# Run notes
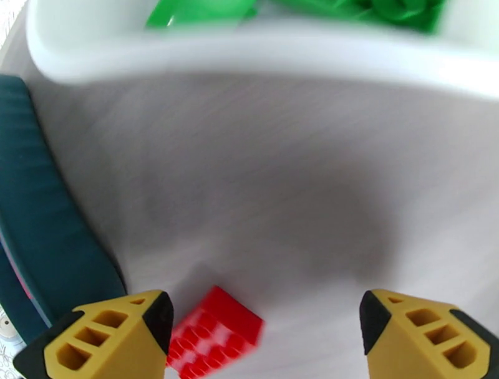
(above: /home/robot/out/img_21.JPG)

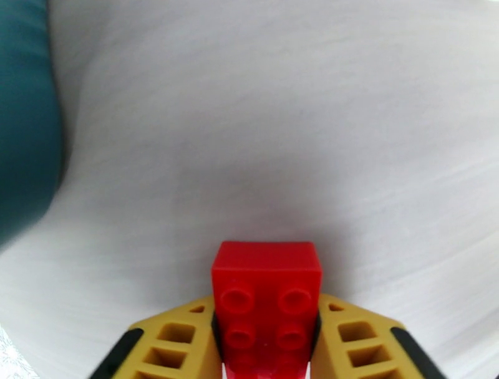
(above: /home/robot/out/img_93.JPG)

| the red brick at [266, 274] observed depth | 6.5cm |
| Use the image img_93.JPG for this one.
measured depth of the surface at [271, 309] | 6.7cm |
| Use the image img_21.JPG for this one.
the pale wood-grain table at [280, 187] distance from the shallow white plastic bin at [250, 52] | 5.1cm |
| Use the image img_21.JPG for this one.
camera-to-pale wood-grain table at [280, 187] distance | 9.6cm |
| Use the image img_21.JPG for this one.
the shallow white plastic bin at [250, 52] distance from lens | 8.7cm |
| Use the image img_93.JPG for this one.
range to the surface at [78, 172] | 8.2cm |
